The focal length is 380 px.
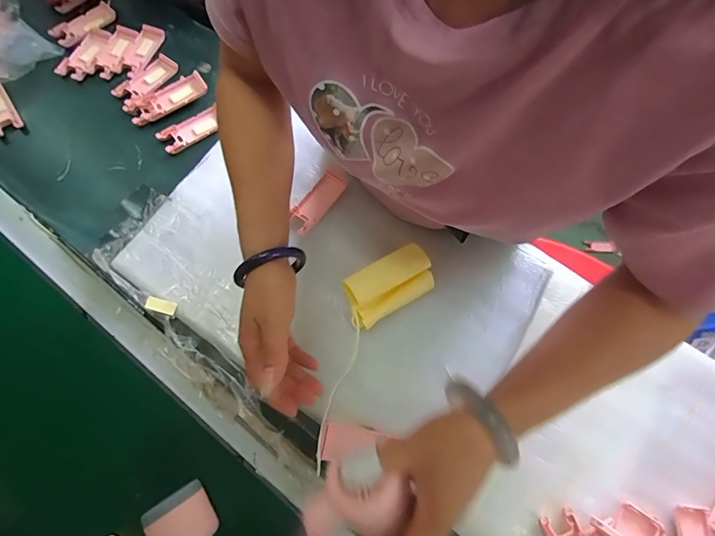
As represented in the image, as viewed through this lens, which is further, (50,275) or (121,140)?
(121,140)

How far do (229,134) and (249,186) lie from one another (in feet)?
0.181

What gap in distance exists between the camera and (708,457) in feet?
1.464

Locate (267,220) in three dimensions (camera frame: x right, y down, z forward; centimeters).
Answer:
(-8.8, -4.6, 36.7)

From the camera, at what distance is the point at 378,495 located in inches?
10.72

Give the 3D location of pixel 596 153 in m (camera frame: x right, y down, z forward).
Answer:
(0.132, -0.064, 0.211)

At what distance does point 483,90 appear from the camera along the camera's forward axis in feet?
0.743

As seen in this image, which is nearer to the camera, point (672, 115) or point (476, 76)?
point (672, 115)

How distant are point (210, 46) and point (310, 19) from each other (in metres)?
0.487

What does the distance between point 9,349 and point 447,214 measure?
2.651 ft

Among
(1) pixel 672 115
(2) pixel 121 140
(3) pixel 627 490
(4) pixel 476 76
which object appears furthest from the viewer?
(2) pixel 121 140

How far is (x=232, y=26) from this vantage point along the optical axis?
30.3 cm

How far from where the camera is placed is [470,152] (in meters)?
0.265

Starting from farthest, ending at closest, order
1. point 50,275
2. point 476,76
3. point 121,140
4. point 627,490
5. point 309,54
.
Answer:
point 121,140 > point 50,275 > point 627,490 > point 309,54 > point 476,76

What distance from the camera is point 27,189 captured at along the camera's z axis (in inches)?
20.09

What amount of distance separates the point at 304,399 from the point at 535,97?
306mm

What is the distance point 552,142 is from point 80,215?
1.870 ft

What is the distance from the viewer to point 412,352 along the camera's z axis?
48.2cm

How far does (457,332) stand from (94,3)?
2.664 feet

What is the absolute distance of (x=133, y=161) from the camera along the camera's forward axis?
1.819ft

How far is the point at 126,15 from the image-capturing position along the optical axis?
64.3 centimetres

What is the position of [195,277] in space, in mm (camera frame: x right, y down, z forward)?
(-211, 12, 492)

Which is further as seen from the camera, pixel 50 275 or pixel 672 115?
pixel 50 275
